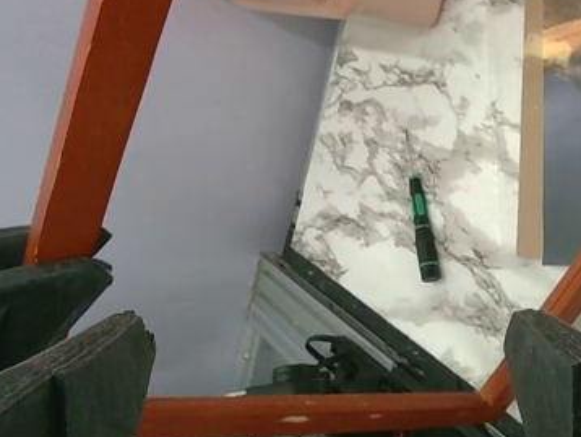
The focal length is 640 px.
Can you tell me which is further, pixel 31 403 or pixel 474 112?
pixel 474 112

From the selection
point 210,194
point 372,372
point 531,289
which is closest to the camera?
point 531,289

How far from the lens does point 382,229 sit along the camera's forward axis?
0.620 metres

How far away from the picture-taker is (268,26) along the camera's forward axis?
716mm

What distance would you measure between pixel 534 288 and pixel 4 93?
502mm

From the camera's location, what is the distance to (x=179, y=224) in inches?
29.44

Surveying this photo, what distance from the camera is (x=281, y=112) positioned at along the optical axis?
75.8 cm

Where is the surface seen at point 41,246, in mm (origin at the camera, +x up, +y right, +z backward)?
(-10, -92, -246)

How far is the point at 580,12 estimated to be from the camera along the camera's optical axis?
43.9cm

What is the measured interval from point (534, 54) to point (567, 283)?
184mm

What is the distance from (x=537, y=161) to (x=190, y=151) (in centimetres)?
39.5

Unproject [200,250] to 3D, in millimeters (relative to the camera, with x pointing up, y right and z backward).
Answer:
(-39, -106, -772)

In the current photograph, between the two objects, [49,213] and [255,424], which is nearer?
[49,213]

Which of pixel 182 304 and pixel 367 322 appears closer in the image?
pixel 367 322

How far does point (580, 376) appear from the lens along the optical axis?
0.328ft

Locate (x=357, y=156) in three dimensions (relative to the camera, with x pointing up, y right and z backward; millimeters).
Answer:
(64, 71, -663)

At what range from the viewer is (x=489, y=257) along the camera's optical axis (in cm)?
50.1

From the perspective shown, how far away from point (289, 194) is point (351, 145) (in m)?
0.150

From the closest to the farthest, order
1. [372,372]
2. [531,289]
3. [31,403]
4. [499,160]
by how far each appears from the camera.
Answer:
[31,403] < [531,289] < [499,160] < [372,372]

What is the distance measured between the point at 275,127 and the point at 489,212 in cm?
32.8

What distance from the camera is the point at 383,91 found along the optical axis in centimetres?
63.3

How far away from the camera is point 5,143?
63.4 centimetres

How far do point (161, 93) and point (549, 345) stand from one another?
2.031 ft
